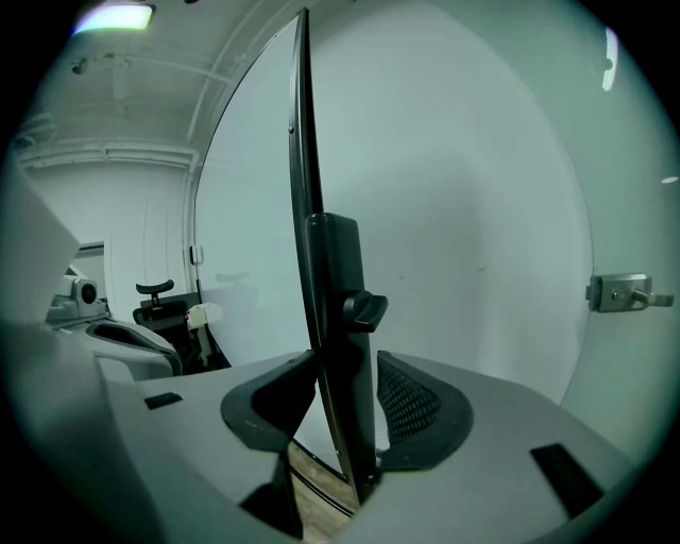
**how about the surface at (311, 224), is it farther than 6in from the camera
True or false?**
False.

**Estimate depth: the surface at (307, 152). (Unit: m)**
0.106

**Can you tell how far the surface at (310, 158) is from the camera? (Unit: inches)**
4.2

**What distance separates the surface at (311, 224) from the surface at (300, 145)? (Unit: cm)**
7.3

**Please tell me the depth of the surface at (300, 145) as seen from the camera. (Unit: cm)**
10.6

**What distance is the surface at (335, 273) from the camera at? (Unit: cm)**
9.5

